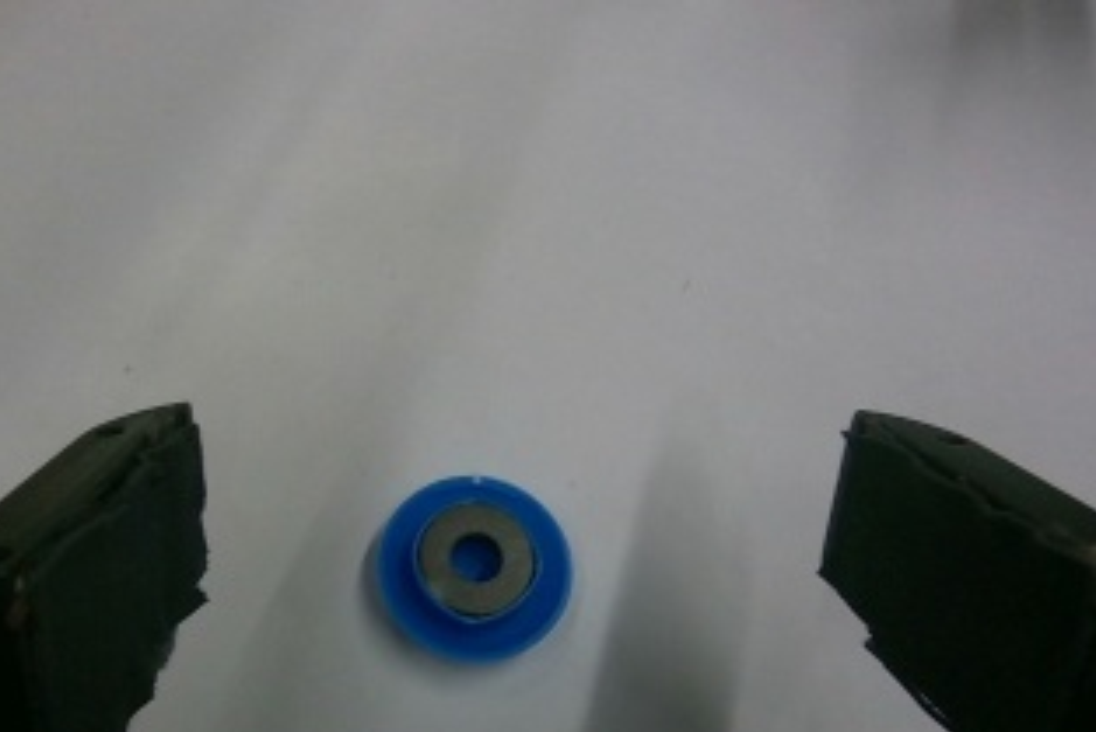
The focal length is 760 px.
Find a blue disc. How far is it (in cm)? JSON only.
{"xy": [488, 628], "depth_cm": 11.1}
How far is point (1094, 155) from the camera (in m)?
0.186
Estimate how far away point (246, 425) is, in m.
0.130
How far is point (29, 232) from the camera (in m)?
0.147
